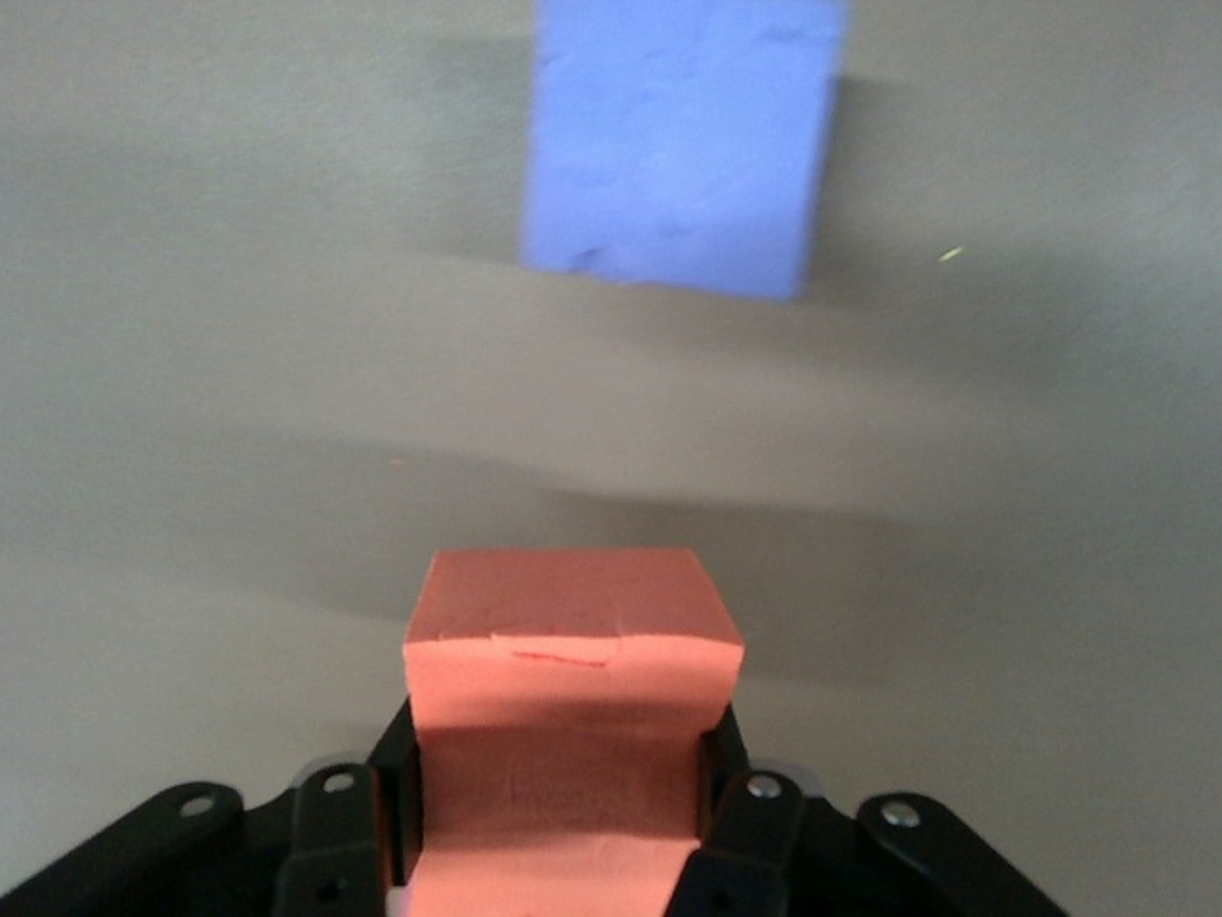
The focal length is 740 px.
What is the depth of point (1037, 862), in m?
0.269
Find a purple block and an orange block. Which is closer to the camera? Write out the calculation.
Purple block: at (684, 109), depth ≈ 15.5 cm
Orange block: at (569, 673), depth ≈ 13.3 cm
Compare the depths: 13.3 < 15.5
Closer to the camera: orange block
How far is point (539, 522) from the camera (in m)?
0.248
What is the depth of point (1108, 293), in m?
0.207
